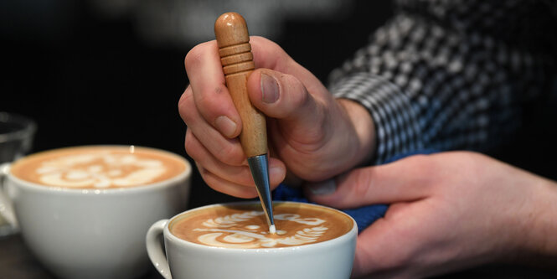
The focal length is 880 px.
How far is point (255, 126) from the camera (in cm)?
49.6
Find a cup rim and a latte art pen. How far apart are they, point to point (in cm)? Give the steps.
Cup rim: at (259, 250), depth ≈ 45.0 cm
Latte art pen: at (248, 113), depth ≈ 49.3 cm
Gap in the image plane ≈ 7.2 cm
Depth gap = 49.3 − 45.0 = 4.3 cm
Distance = √(gap in the image plane² + depth gap²) = √(7.2² + 4.3²) = 8.4 cm
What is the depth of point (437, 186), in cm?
58.4
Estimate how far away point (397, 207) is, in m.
0.586
